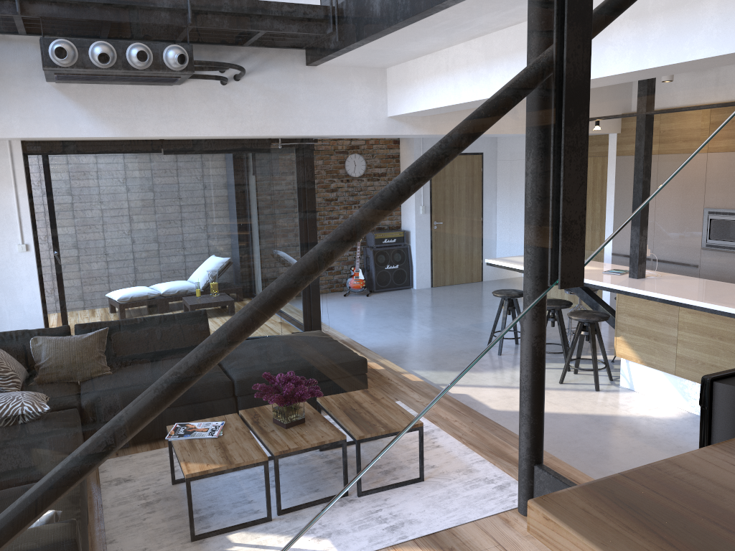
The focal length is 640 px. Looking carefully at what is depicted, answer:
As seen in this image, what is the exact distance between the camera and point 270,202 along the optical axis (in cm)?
45

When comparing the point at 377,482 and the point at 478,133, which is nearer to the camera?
the point at 478,133

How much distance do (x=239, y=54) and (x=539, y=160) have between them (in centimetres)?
27

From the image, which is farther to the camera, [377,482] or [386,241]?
[377,482]

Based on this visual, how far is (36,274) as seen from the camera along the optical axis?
397 millimetres

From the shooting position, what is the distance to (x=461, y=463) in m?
3.78

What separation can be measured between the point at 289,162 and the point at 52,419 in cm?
23

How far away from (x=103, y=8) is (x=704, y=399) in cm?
68

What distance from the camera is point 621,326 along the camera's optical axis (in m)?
5.38

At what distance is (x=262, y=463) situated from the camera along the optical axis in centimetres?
48

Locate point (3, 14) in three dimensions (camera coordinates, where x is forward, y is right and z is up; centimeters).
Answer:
(37, -21, 16)

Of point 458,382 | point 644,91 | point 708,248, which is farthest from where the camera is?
point 708,248

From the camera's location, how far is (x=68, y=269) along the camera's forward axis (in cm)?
40

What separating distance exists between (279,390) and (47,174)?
0.21 meters

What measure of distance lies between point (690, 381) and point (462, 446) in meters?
2.13

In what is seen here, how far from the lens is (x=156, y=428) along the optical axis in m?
0.44

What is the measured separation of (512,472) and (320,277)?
3.47 meters

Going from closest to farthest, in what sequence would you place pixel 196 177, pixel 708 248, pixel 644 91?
pixel 196 177
pixel 644 91
pixel 708 248

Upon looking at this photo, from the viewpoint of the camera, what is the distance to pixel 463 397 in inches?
213

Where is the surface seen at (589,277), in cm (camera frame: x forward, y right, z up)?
(578, 202, 7)

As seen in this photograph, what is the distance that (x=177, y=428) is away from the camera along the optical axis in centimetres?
45

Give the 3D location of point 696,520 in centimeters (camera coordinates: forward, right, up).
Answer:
(48, 25, -18)

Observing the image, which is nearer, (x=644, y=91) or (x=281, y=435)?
(x=281, y=435)
